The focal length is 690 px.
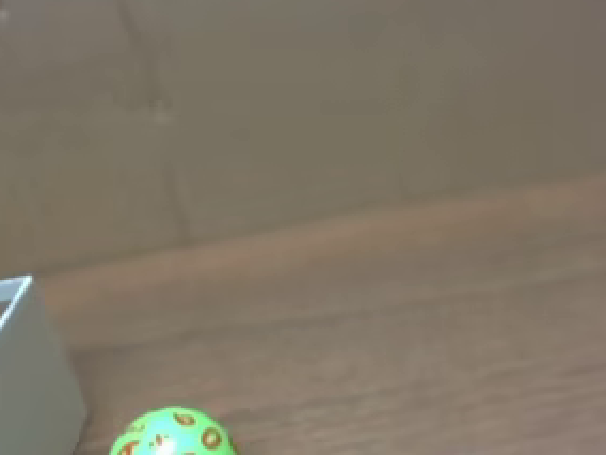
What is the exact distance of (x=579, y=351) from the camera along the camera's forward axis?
0.408 metres

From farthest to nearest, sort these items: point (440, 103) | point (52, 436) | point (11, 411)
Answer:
1. point (440, 103)
2. point (52, 436)
3. point (11, 411)

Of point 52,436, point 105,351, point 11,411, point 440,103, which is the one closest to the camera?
point 11,411

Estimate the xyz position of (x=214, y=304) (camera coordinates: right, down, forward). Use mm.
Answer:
(-69, 60, 531)

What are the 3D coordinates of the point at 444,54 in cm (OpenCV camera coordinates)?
(11.3, -13.8, 58.1)

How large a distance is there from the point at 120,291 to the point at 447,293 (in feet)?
0.895

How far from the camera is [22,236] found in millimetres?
625

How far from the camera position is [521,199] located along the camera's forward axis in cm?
60.4

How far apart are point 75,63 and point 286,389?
326 mm

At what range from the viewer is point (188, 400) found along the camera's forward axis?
42.8 cm

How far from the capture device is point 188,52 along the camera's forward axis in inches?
22.29

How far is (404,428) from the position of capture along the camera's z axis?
373 mm

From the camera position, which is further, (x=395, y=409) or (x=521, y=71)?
(x=521, y=71)

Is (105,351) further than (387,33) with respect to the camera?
No

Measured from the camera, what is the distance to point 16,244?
628 millimetres

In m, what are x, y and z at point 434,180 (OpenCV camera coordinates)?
(0.113, -0.040, 0.625)

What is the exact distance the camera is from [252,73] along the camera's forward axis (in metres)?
0.577

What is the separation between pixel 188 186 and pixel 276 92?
4.45 inches

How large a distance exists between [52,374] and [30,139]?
274mm

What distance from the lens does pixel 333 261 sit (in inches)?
22.15

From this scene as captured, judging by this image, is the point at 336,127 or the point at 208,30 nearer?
the point at 208,30

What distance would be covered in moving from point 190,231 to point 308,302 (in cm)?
17.0

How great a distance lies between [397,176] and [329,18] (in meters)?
0.147
